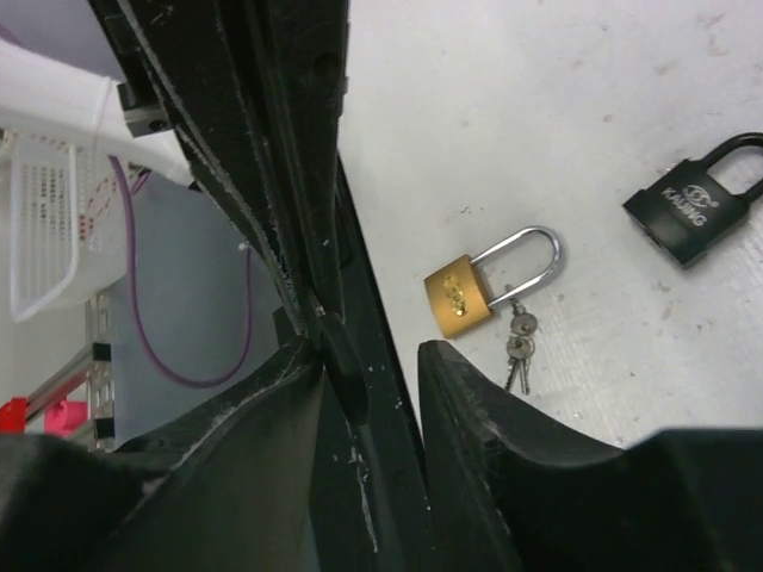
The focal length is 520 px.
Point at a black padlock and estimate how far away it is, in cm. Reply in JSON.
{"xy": [686, 211], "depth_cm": 31.7}
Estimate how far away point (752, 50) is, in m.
0.334
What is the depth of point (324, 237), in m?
0.155
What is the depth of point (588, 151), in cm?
39.1
